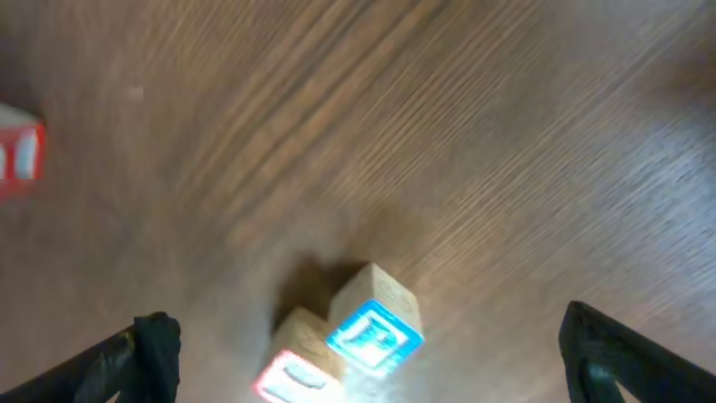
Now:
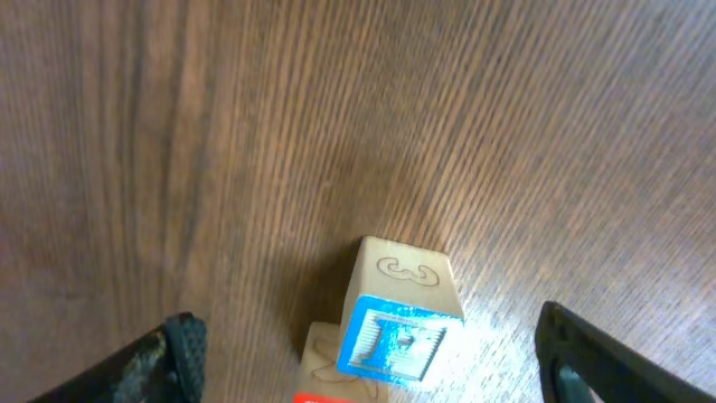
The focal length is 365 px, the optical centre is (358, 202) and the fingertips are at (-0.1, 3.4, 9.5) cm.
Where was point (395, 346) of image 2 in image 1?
[373, 341]
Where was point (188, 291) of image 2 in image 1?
[222, 248]
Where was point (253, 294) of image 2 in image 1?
[269, 270]
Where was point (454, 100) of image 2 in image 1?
[467, 205]
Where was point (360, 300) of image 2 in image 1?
[368, 302]
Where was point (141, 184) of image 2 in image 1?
[238, 162]
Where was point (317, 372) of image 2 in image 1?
[301, 341]
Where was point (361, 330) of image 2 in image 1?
[357, 322]
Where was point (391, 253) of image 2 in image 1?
[386, 280]
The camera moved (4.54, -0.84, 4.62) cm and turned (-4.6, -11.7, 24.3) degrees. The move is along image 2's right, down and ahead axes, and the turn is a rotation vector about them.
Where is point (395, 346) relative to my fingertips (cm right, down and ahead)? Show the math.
Match in image 1: (373, 341)
Lens distortion: small
Without the rotation = (373, 341) rotated by (4.6, 11.7, -24.3) degrees = (498, 280)
Parallax in x = 498 - 395 = 103 px
Pixels from centre = 498 - 358 = 140 px
Depth = (focal length * move right - pixels from centre * move ahead) / parallax = (365 * 4.54 - 140 * 4.62) / 103 = (1657.1 - 646.8) / 103 = 1010.3 / 103 = 9.8 cm
Right of the camera = (x - centre x) * depth / focal length = (395 - 358) * 9.8 / 365 = 1.0 cm
Down from the camera = (y - centre y) * depth / focal length = (346 - 202) * 9.8 / 365 = 3.9 cm
Offset = (right, down, depth) - fingertips = (1.0, 3.9, 9.8) - (-0.1, 3.4, 9.5) = (1.1, 0.5, 0.3) cm
Between the fingers? yes
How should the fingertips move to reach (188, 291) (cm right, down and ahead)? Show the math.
Match in image 1: (222, 248)
Lens distortion: small
Without the rotation = (222, 248) rotated by (4.6, 11.7, -24.3) degrees = (324, 252)
Parallax in x = 324 - 188 = 136 px
Pixels from centre = 324 - 358 = -34 px
Depth = (focal length * move right - pixels from centre * move ahead) / parallax = (365 * 4.54 - (-34) * 4.62) / 136 = (1657.1 - (-157.08)) / 136 = 1814.18 / 136 = 13.3 cm
Right of the camera = (x - centre x) * depth / focal length = (188 - 358) * 13.3 / 365 = -6.2 cm
Down from the camera = (y - centre y) * depth / focal length = (291 - 202) * 13.3 / 365 = 3.2 cm
Offset = (right, down, depth) - fingertips = (-6.2, 3.2, 13.3) - (-0.1, 3.4, 9.5) = (-6.1, -0.2, 3.8) cm
Between the fingers? no
